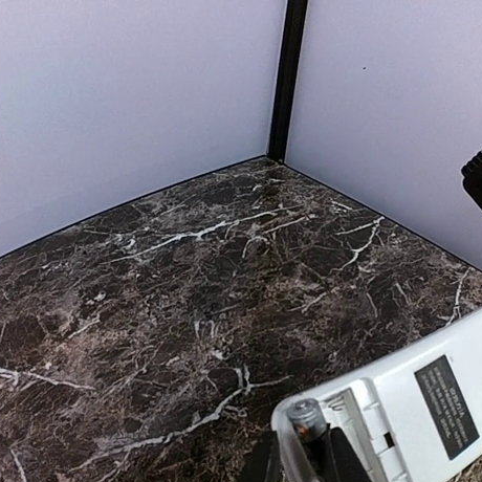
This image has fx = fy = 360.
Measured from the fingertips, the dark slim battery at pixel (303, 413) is 1cm away.
